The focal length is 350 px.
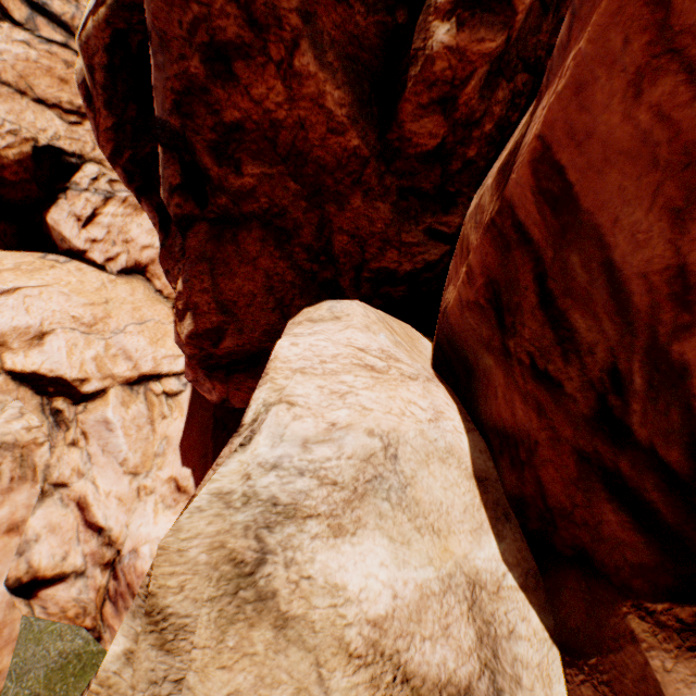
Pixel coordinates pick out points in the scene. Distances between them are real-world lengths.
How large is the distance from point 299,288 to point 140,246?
49.3 ft

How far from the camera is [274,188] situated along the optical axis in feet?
17.7

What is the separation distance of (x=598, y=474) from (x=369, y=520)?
1.84 m

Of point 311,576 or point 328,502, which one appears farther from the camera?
point 328,502

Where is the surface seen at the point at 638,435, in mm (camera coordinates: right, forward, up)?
(1974, 2361, -594)

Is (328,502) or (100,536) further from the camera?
(100,536)

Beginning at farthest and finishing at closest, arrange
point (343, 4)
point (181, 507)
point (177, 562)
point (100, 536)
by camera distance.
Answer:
point (100, 536)
point (181, 507)
point (343, 4)
point (177, 562)

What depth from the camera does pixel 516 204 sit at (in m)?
2.63

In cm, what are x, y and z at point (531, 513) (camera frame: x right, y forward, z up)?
(181, 344, -164)

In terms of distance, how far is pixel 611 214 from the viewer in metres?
2.13

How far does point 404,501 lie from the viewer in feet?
9.16

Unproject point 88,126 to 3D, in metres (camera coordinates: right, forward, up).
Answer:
(-13.97, 18.75, 11.92)

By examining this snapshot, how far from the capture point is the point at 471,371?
4098 mm

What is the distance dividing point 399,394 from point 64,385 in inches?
592

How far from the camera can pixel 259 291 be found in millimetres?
6297

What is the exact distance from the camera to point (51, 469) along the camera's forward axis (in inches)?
486

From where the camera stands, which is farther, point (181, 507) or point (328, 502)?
point (181, 507)

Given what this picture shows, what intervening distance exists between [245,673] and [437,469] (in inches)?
79.1

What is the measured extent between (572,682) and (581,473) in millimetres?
1787

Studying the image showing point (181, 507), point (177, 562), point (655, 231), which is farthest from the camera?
point (181, 507)

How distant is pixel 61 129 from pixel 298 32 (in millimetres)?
20927

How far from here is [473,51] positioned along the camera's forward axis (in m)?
4.36

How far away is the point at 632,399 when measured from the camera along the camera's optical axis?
7.77 feet
